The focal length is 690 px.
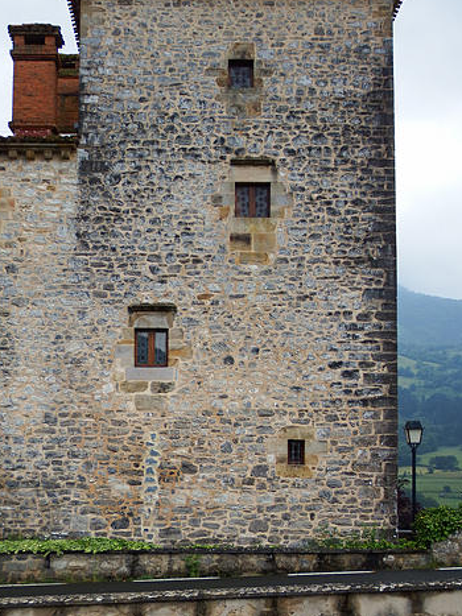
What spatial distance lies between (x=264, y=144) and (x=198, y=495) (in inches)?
294

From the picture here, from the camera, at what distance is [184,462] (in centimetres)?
1408

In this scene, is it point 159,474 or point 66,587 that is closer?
point 66,587

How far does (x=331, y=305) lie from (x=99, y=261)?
4.95 meters

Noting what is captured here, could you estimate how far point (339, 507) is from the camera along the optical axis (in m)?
14.0

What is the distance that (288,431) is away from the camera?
46.6ft

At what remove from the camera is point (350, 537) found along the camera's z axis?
13.9 meters

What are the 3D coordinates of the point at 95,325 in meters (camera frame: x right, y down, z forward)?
(-2.82, 0.36, 14.44)

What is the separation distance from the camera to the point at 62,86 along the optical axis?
1719cm

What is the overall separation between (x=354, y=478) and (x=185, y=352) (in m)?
4.29

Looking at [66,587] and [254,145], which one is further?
[254,145]

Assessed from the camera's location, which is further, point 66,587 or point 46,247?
point 46,247

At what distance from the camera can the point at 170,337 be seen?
47.4 feet

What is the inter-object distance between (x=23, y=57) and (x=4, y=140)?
283cm

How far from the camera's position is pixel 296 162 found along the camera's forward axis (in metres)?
14.8

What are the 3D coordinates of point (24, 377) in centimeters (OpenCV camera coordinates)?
(-426, 144, 1428)

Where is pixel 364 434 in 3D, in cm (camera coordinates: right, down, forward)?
(274, 260, 1420)

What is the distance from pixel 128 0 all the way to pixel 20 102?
3414mm

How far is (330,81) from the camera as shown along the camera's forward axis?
15057mm

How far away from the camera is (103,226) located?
48.0ft

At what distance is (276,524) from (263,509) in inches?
15.2
